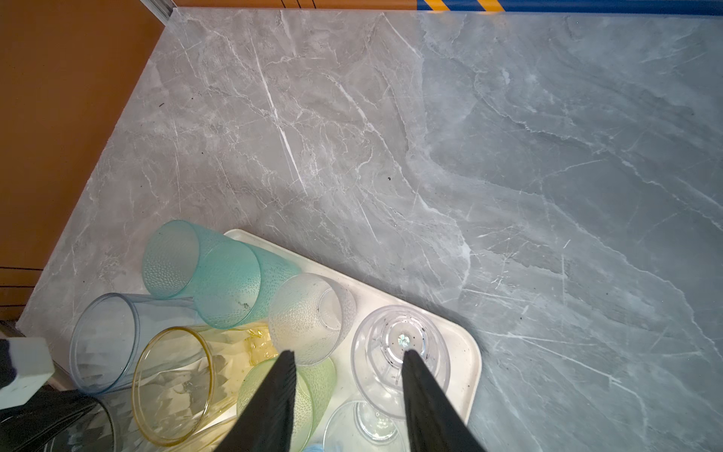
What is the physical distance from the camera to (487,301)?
0.953ft

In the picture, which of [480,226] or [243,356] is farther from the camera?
[480,226]

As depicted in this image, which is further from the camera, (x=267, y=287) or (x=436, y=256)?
(x=436, y=256)

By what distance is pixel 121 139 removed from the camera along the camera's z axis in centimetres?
53.2

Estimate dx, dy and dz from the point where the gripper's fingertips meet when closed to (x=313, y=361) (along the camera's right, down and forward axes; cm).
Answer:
(-3.4, 6.8, 13.0)

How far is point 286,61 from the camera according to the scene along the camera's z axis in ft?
1.516

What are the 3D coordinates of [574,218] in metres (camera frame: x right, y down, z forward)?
(0.252, 0.000, 0.288)

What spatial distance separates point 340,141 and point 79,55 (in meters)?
0.596

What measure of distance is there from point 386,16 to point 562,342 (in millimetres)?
496

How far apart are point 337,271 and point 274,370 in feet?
0.862

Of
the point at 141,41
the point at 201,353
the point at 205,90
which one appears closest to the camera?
the point at 201,353

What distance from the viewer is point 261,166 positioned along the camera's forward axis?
420 mm

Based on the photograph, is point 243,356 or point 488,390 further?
point 488,390

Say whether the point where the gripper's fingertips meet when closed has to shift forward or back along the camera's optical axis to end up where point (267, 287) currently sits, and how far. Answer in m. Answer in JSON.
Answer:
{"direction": "forward", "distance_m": 0.151}

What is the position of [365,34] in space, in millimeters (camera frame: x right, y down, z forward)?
(21, -292, 430)

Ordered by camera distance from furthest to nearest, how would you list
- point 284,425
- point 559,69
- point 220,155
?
point 220,155 → point 559,69 → point 284,425

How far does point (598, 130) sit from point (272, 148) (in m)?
0.443

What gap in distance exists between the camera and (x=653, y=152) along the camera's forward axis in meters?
0.283

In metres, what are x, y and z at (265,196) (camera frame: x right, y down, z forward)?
(-0.138, -0.032, 0.403)

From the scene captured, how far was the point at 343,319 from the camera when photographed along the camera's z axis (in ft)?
0.753

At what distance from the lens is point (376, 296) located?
1.041 ft

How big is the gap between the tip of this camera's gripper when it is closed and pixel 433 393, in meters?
0.033

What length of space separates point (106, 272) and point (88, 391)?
308mm

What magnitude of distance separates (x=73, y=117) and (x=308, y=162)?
0.552 metres

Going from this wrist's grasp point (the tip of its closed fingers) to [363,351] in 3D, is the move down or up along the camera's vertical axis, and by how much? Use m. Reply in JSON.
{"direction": "down", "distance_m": 0.060}

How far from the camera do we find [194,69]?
1.721 feet

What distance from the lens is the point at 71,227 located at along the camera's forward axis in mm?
508
